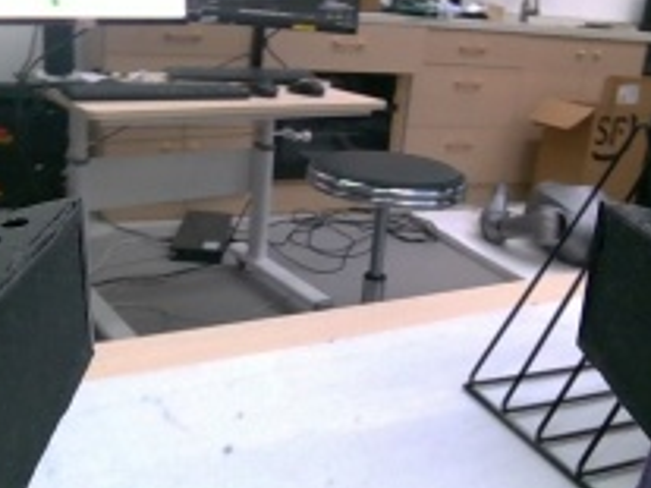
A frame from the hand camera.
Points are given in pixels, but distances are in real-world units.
Judging from the image, how far is pixel x=529, y=158 from pixel x=42, y=262? Answer in a sentence.
Answer:
The distance from pixel x=529, y=158 to pixel x=42, y=262 is 3.43 m.
Estimate the camera's range to pixel x=165, y=284. Answer in a sentence.
Answer:
Pixel x=165, y=284 appears at a camera distance of 2.13 m.
Tell me the distance from the viewpoint to pixel x=608, y=58. Answer in a sentence.
Answer:
Seen from the camera, pixel x=608, y=58 lies at a depth of 3.34 m.
What's the z-distance of pixel x=42, y=262 from the camera? Answer in a sentence.
Answer:
The range from the camera to pixel x=42, y=262 is 0.08 m.
Camera-to-pixel x=529, y=158 range? Answer in a sentence.
Answer:
From the viewpoint of this photo, pixel x=529, y=158 is 3.33 m away.
which of pixel x=199, y=143 and pixel x=171, y=199 does the camera see from farther away
Answer in a sentence.
Answer:
Of pixel x=199, y=143 and pixel x=171, y=199, the one sitting further away is pixel x=199, y=143.
